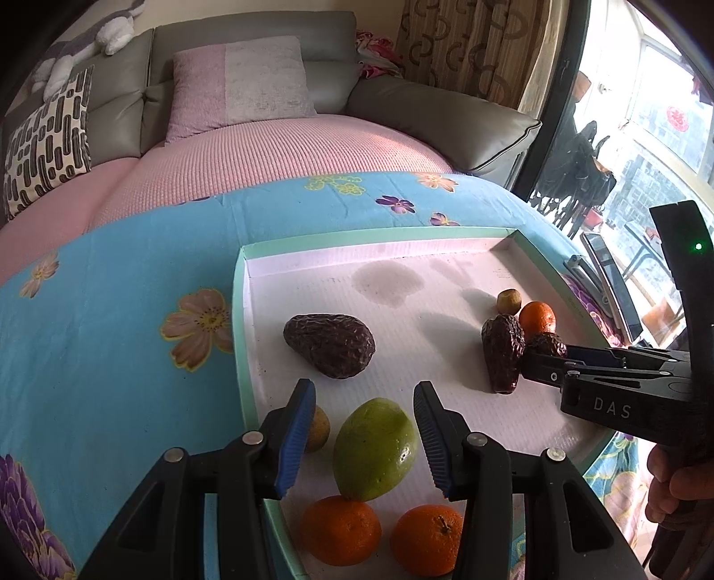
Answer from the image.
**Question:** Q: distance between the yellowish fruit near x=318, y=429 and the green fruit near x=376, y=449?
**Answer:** ~0.039 m

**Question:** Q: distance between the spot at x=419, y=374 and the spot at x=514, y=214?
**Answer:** ~0.349 m

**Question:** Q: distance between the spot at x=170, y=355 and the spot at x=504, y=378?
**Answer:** ~0.225 m

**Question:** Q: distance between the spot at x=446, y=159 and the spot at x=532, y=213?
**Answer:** ~0.242 m

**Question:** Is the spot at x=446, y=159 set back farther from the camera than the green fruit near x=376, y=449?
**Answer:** Yep

